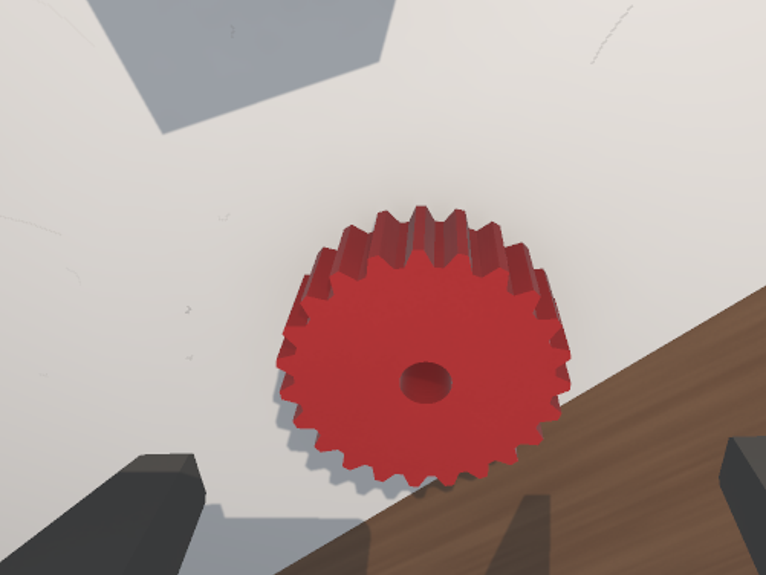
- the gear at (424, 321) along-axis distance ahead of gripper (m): 0.03
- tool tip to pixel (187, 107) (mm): 71
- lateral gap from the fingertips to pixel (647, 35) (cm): 3 right
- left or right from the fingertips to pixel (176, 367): left
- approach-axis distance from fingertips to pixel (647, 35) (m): 0.05
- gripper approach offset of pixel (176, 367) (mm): 48
